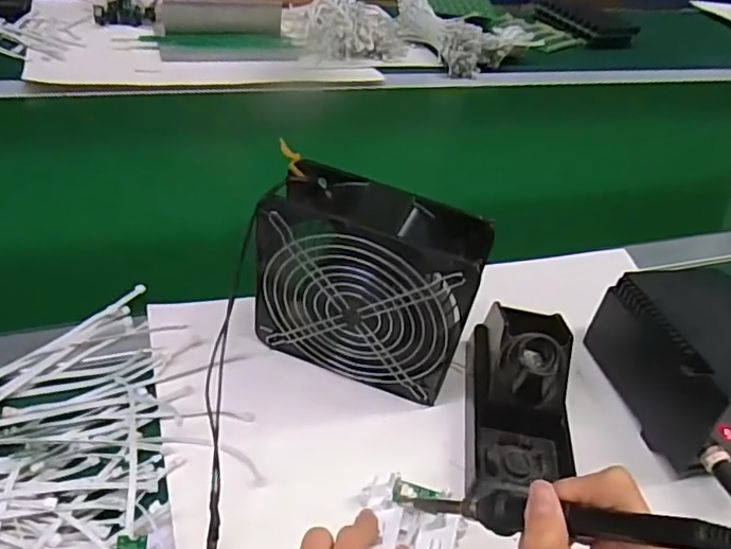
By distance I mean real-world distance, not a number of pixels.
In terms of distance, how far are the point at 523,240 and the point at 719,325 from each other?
1350mm

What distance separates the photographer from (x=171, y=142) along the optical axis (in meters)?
1.228

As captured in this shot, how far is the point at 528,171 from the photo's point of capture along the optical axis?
5.444 ft

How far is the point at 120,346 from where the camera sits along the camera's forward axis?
0.467 m

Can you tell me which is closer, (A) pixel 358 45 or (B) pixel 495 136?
(A) pixel 358 45

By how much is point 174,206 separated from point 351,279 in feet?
3.279

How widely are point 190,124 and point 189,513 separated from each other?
0.983m

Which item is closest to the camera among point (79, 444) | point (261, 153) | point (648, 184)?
point (79, 444)

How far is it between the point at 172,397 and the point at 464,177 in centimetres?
139.2

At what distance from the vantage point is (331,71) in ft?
2.872

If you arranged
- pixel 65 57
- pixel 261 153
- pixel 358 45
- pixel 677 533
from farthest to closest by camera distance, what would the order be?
pixel 261 153
pixel 358 45
pixel 65 57
pixel 677 533

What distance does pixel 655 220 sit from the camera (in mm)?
1541

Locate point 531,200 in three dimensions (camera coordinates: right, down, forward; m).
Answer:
(0.465, -0.206, 1.707)

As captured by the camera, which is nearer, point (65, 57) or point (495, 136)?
point (65, 57)

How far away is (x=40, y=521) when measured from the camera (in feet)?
1.135

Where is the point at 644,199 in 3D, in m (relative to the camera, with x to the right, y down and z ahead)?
(0.706, -0.189, 1.541)

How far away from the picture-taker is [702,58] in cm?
132.5

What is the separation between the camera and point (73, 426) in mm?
408

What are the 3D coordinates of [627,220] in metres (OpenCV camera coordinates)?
(0.686, -0.140, 1.592)

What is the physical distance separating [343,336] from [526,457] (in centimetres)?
15.6

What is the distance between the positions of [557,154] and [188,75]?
107.7 cm

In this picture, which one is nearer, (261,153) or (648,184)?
(261,153)

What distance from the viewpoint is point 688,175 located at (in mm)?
1445
